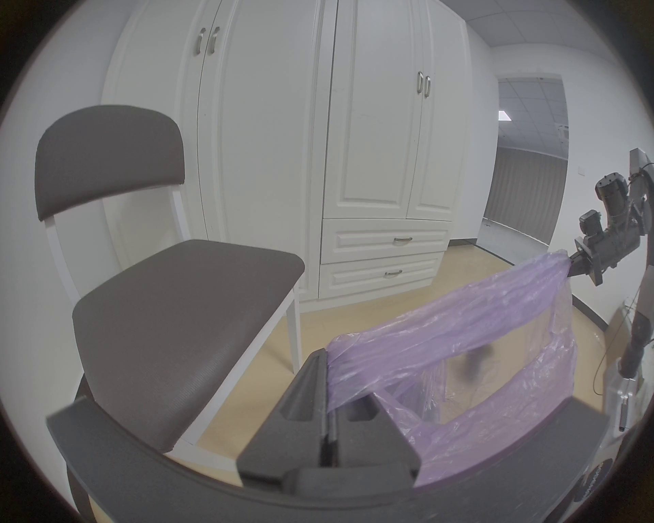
Question: Looking at this photo, is point 327,142 or point 276,299 farther from where the picture was taken?
Answer: Point 327,142

Question: What's the depth to point 360,166?
Answer: 0.579 metres

Question: Which lies at the greater depth: point 286,256 or point 369,283?
Answer: Point 369,283

